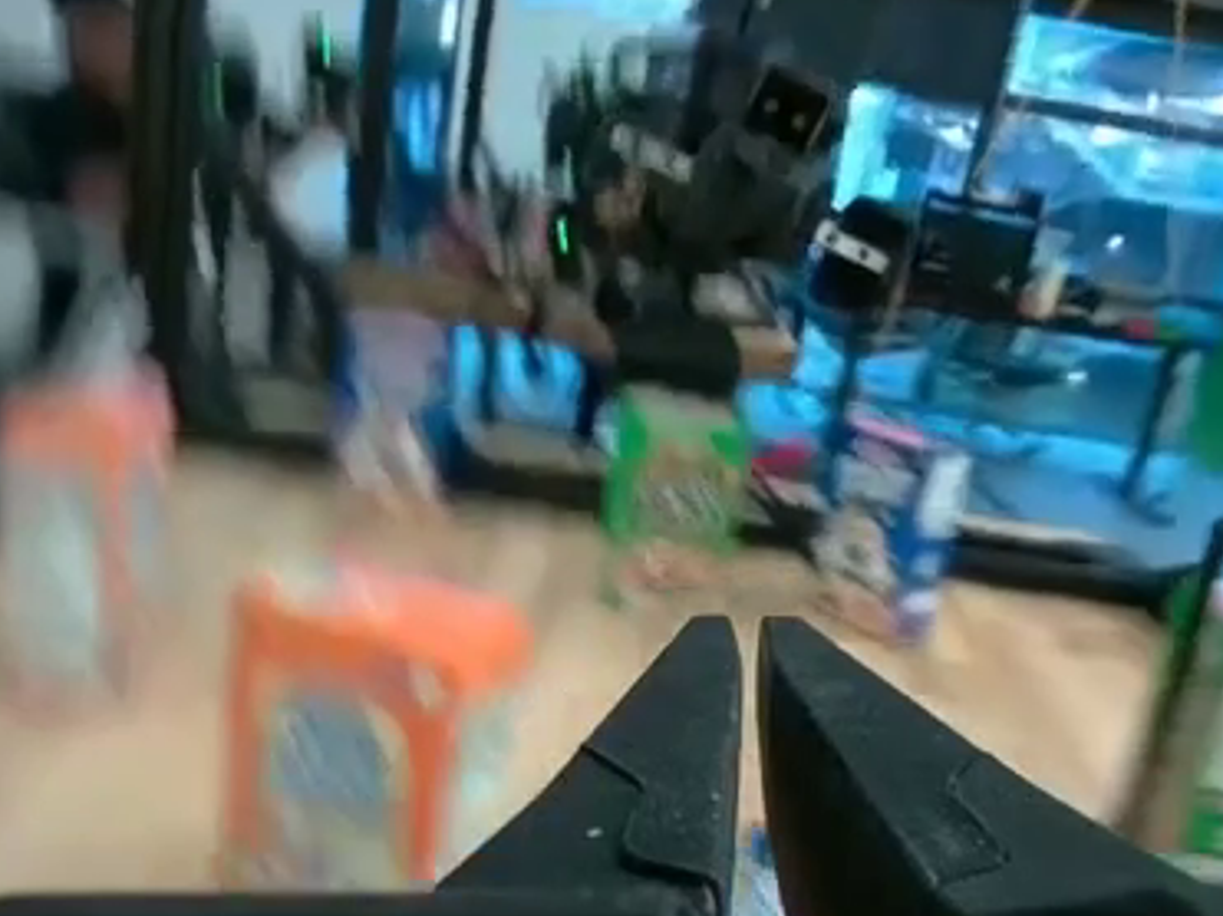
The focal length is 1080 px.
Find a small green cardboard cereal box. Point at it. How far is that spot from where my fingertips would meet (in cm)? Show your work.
Where the fingertips would meet: pixel (764, 678), depth ≈ 10.9 cm
Small green cardboard cereal box: pixel (684, 449), depth ≈ 61.0 cm
Ahead = object depth - fingertip depth = 61.0 - 10.9 = 50.1 cm
Right of the fingertips ≈ 0.3 cm
Down from the fingertips ≈ -4.3 cm
Straight-line distance = √(ahead² + right² + down²) = √(50.1² + 0.3² + (-4.3)²) = 50.3 cm
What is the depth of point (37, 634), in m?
0.425
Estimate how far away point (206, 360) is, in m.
0.758
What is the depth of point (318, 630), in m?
0.283
